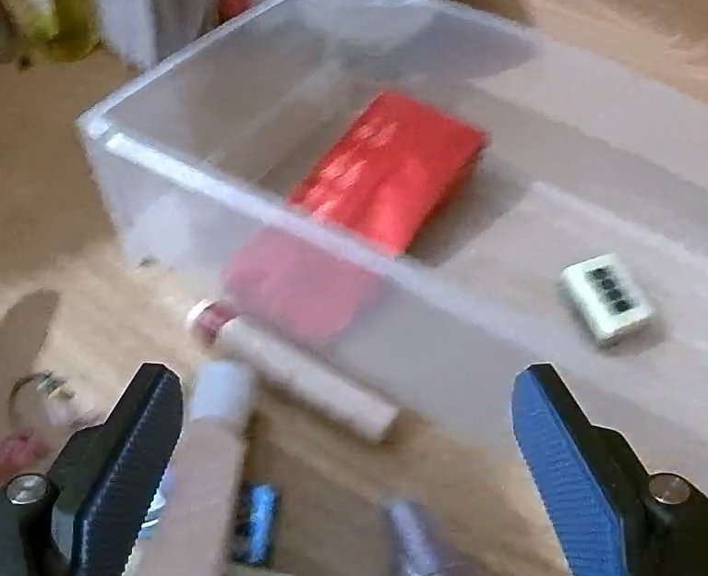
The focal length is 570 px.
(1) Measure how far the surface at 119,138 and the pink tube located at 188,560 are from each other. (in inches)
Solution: 5.2
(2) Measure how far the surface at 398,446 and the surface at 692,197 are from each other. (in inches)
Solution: 7.3
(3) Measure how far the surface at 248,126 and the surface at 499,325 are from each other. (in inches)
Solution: 6.5
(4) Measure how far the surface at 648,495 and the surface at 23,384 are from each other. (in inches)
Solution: 8.4
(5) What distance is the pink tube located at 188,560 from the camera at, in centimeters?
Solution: 13.4
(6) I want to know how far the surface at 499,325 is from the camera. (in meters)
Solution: 0.139
